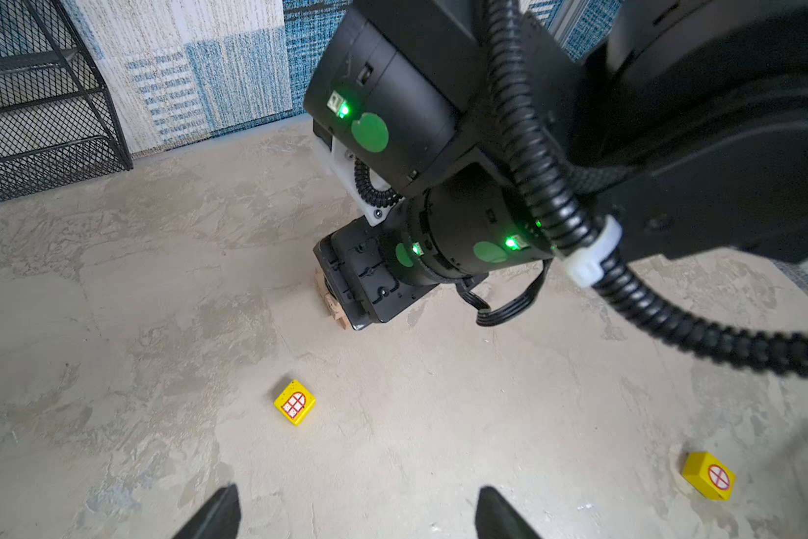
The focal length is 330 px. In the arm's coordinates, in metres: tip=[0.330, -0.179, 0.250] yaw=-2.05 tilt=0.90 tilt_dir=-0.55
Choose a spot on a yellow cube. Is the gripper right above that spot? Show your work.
Yellow cube: pixel (705, 473)
Going straight down, the gripper lands at: (333, 455)
Gap right in the picture ≈ 0.363 m
Gap up in the picture ≈ -0.018 m
Picture right, in the arm's axes = (cos(yaw), sin(yaw)) = (cos(-2.05), sin(-2.05)) = (-0.461, -0.887)
Picture up, in the arm's axes = (-sin(yaw), cos(yaw)) = (0.887, -0.461)
Move = gap right × picture right + gap up × picture up = 0.363 × (-0.461, -0.887) + (-0.018) × (0.887, -0.461) = (-0.183, -0.314) m
Target = tip + move = (0.330, -0.179) + (-0.183, -0.314) = (0.147, -0.493) m
Distance to move = √((-0.183)² + (-0.314)²) = 0.363 m
Lined up (within 0.02 m)? 0.363 ≥ 0.02, so no
